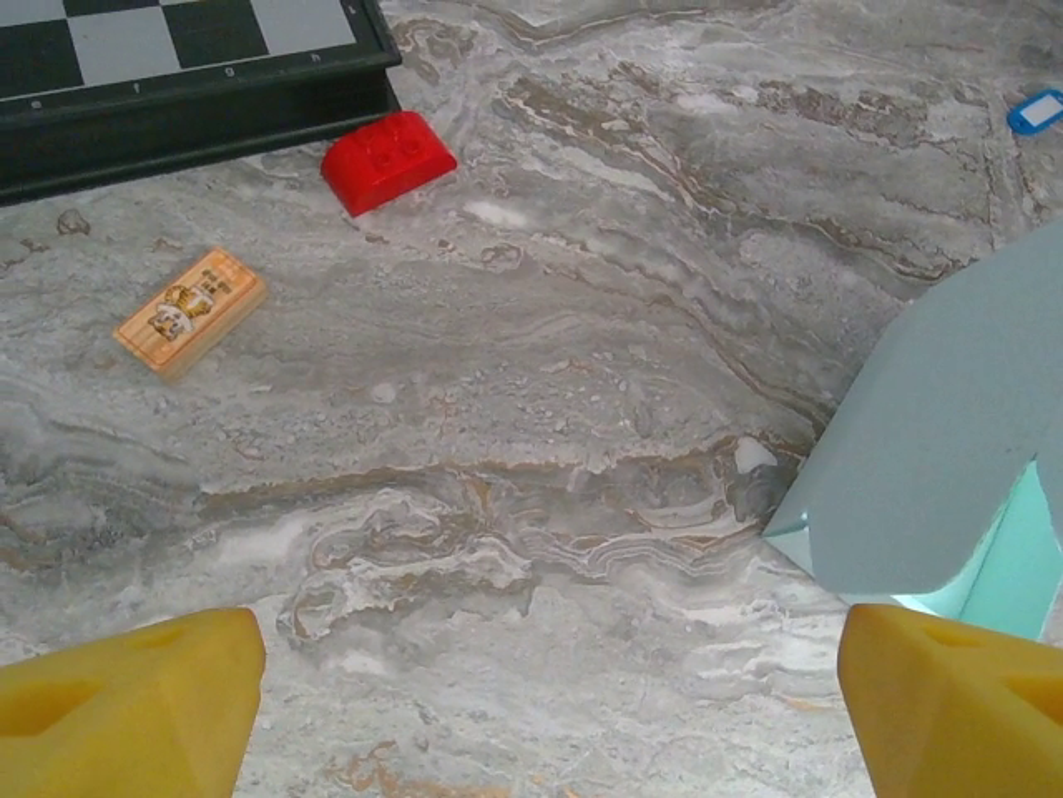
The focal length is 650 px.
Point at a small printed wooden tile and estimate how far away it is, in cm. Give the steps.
Position in the image: (216, 295)
Edge pixels: (141, 358), (245, 264)
Size in pixels = √((245 - 141)² + (358 - 264)²) = 140 px
Physical size ≈ 6.0 cm
Depth = focal length × physical size / size in pixels = 650 × 6.0 / 140 = 27.9 cm
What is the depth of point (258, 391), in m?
0.291
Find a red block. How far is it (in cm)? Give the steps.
Position in the image: (389, 157)
Edge pixels: (331, 185), (436, 134)
Size in pixels = √((436 - 331)² + (185 - 134)²) = 117 px
Physical size ≈ 5.9 cm
Depth = focal length × physical size / size in pixels = 650 × 5.9 / 117 = 32.8 cm
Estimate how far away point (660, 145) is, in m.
0.378
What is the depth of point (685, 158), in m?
0.378
